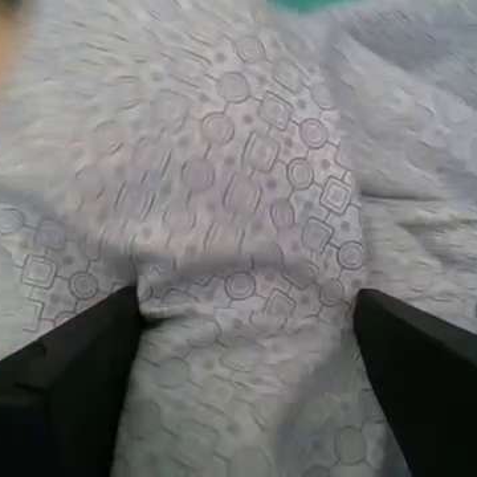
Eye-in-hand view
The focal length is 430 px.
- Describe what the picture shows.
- A close-up, partly blurred view shows two black gripper fingers at a wrinkled light grey cloth printed with small circles and squares.
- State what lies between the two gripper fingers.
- A rumpled fabric lies between the two gripper fingers.
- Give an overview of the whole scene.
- Pale grey fabric with a darker geometric print of linked circles and squares fills nearly the entire view, with folds and creases running across it. Two black gripper fingers reach in from the lower left and lower right. A small bit of teal shows at the top edge, and a blurry tan patch is visible in the upper left corner.
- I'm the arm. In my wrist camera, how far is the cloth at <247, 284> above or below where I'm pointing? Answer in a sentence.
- Measured in the wrist cam image, the cloth at <247, 284>'s vertical distance from the end effector's aim line is 9mm up.
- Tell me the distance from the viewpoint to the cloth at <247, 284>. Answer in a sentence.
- The distance from the camera to the cloth at <247, 284> comes out to 104mm.
